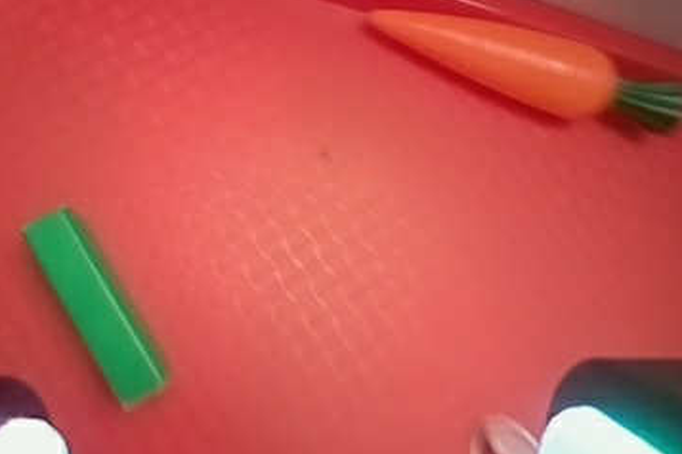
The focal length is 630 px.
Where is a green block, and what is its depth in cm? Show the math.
Position in the image: (77, 269)
Opposite edges: (46, 216), (149, 395)
Apparent size = √((149 − 46)² + (395 − 216)²) = 207 px
Physical size ≈ 6.2 cm
Distance from the camera = focal length × physical size / apparent size = 630 × 6.2 / 207 = 18.9 cm
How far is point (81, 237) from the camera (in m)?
0.19
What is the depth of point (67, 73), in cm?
22.3
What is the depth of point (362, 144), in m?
0.23
